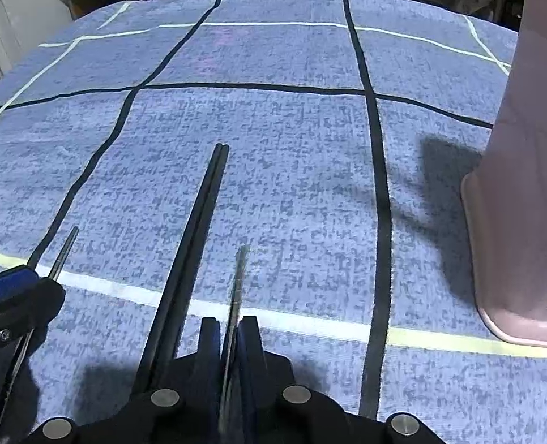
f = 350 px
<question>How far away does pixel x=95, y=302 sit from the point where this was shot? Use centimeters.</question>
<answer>12.9</answer>
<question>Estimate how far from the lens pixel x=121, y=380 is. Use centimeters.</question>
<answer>10.9</answer>
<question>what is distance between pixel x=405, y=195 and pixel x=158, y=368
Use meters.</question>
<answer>0.134</answer>
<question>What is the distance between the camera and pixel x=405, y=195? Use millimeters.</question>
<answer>162</answer>
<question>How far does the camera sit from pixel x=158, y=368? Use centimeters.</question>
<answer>11.3</answer>
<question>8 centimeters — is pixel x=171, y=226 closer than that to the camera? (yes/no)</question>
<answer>No.</answer>
